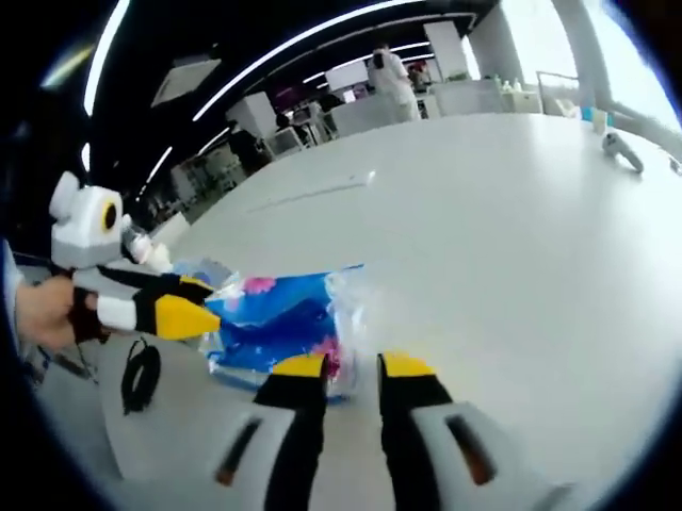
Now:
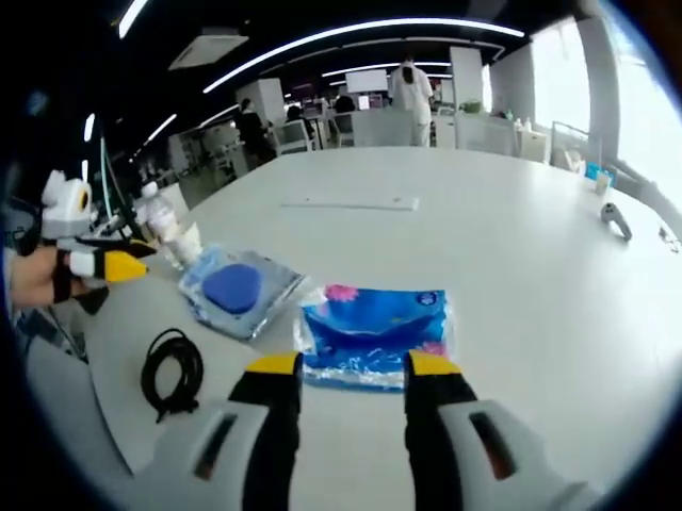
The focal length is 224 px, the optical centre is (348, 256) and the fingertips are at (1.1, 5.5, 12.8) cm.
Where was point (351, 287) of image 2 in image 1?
[269, 278]
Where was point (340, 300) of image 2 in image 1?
[254, 293]
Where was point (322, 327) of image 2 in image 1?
[225, 321]
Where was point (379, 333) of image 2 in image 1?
[263, 323]
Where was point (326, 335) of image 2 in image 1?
[230, 331]
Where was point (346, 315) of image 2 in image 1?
[254, 308]
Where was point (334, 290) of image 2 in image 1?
[251, 283]
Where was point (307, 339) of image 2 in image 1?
[213, 336]
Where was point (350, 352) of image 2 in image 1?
[251, 347]
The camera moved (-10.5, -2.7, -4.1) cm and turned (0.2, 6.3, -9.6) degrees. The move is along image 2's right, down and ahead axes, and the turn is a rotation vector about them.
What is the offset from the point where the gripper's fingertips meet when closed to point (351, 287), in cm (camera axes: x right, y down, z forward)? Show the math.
Match in image 1: (269, 278)
Lens distortion: small
With the camera's turn undone = (269, 278) rotated by (-0.2, -6.3, 9.6) degrees = (237, 264)
Parallax in x = 237 - 351 = -114 px
Pixels from centre = 237 - 348 = -111 px
Depth = (focal length * move right - pixels from centre * move ahead) / parallax = (224 * (-10.5) - (-111) * (-4.1)) / (-114) = (-2352 - 455.1) / (-114) = -2807.1 / (-114) = 24.6 cm
Right of the camera = (x - centre x) * depth / focal length = (351 - 348) * 24.6 / 224 = 0.3 cm
Down from the camera = (y - centre y) * depth / focal length = (287 - 256) * 24.6 / 224 = 3.4 cm
From the fingertips = (right, down, depth) - fingertips = (0.3, 3.4, 24.6) - (1.1, 5.5, 12.8) = (-0.8, -2.1, 11.8) cm
Would closing now pinch that exact spot? no
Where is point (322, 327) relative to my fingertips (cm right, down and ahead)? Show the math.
Match in image 1: (225, 321)
Lens distortion: too large to triangulate
Depth by eye ~ 18.8 cm
Right of the camera ~ -2.3 cm
Down from the camera ~ 6.3 cm
From the fingertips = (right, down, depth) - fingertips = (-2.3, 6.3, 18.8) - (1.1, 5.5, 12.8) = (-3.4, 0.8, 6.0) cm
Would closing now pinch that exact spot? no
